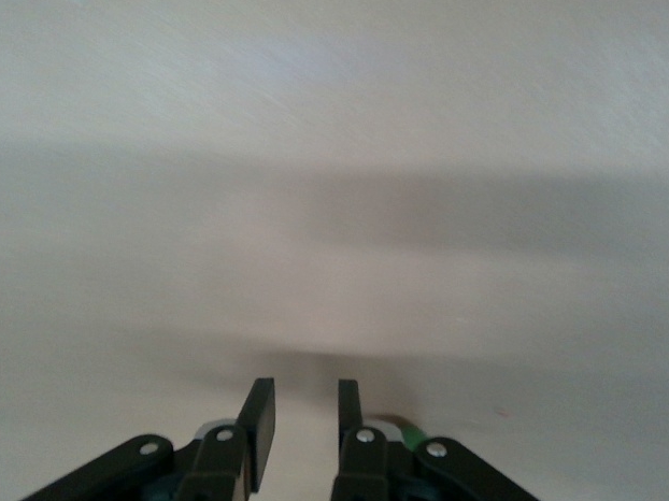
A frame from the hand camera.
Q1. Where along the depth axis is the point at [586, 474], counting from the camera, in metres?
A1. 0.187 metres

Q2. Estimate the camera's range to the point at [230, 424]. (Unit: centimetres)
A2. 12.6 centimetres

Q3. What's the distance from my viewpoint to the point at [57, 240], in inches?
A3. 7.0 inches

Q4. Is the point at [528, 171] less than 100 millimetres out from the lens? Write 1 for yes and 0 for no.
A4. 0

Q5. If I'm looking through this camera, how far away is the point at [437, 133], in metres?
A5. 0.155 metres

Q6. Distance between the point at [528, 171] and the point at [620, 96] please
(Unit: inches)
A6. 1.5 inches

